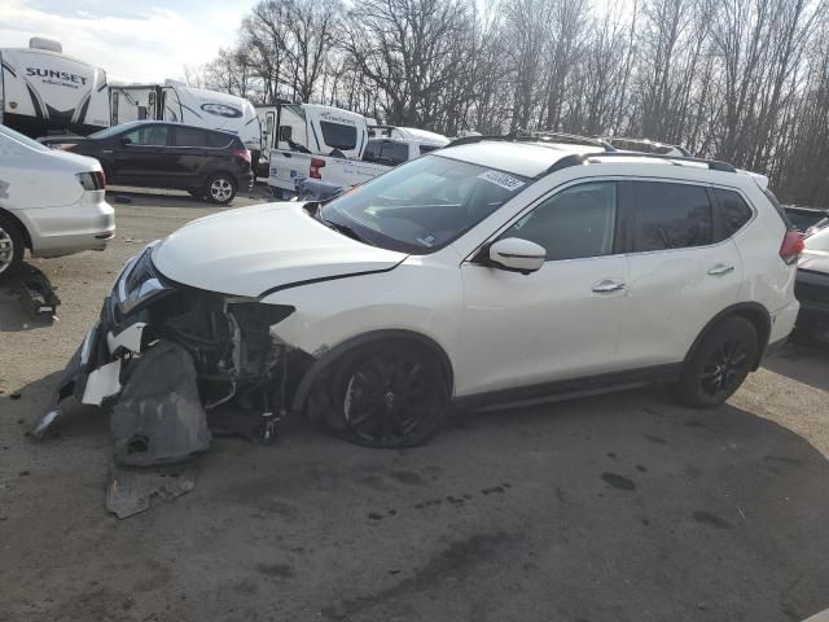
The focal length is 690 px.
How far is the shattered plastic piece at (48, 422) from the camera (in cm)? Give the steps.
Edge pixels: (59, 405), (34, 438)
True span: about 21.4 cm
Span in pixels = sqrt((59 - 34)^2 + (438 - 405)^2) = 41 px
Distance = focal length * true span / span in pixels = 690 * 21.4 / 41 = 360.1 cm
